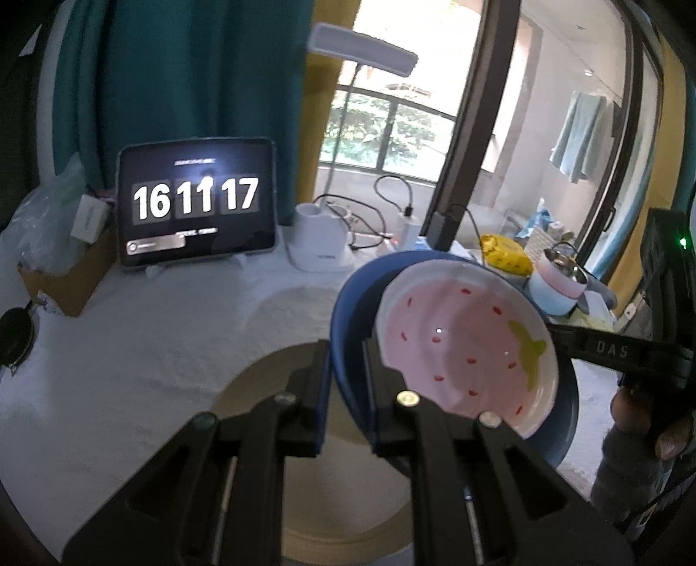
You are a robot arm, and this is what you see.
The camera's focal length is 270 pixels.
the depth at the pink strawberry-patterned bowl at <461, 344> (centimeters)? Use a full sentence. In this image, the depth of the pink strawberry-patterned bowl at <461, 344> is roughly 17.7 centimeters.
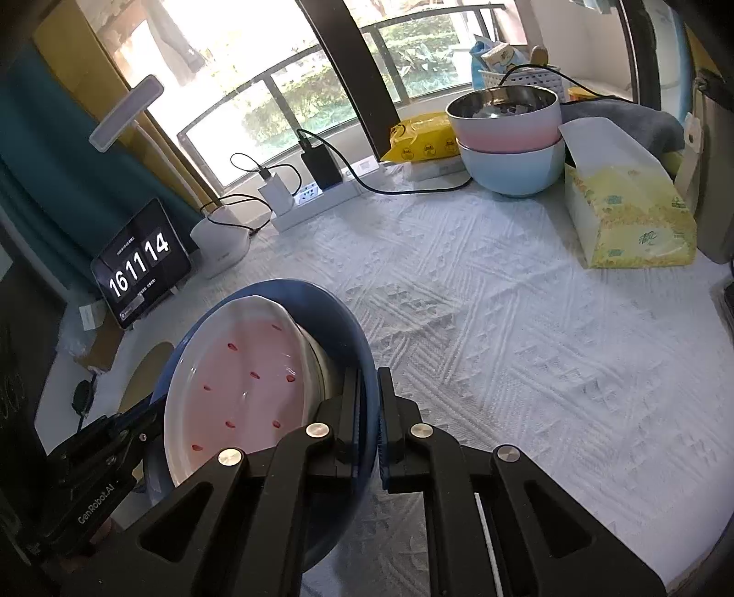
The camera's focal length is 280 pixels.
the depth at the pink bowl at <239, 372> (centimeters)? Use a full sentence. In this image, the depth of the pink bowl at <239, 372> is roughly 16.7 centimeters.
